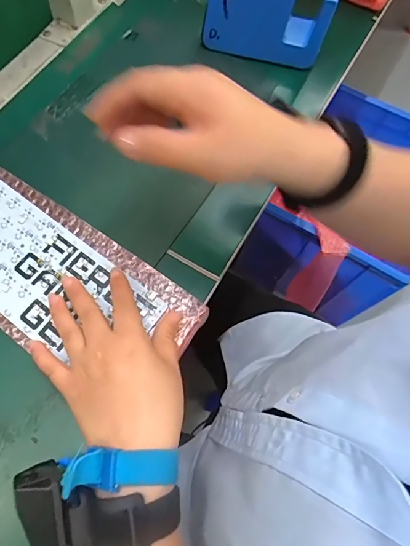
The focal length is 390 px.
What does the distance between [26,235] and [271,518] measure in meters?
0.292

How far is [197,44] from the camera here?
47.0 cm

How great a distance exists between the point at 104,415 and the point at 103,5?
497 millimetres

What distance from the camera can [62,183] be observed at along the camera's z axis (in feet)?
1.264

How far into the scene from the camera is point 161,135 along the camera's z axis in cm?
23.5

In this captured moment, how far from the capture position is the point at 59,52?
0.447m

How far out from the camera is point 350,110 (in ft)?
3.388

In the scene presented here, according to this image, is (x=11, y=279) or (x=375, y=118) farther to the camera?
(x=375, y=118)

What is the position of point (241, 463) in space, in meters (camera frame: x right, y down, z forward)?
(0.022, 0.124, 0.262)

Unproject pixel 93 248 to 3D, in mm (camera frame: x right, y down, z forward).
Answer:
(-104, -23, 350)

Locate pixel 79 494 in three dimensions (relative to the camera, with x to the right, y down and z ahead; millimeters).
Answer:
(-80, 139, 241)

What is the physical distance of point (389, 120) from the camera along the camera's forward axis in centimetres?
99.7

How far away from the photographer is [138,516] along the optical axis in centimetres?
22.9

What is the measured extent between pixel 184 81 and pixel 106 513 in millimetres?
260

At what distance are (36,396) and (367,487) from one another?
23.8 cm

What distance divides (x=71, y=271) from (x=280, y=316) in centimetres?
34.6

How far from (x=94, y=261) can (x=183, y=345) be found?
11.0 centimetres

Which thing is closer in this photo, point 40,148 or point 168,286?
point 168,286

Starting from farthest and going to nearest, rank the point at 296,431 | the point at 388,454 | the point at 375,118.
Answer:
1. the point at 375,118
2. the point at 296,431
3. the point at 388,454

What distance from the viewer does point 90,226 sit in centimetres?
35.6

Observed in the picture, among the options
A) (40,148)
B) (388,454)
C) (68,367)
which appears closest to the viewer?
(388,454)

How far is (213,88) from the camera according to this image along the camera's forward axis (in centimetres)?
23.6

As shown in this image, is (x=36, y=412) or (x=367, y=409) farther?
(x=36, y=412)
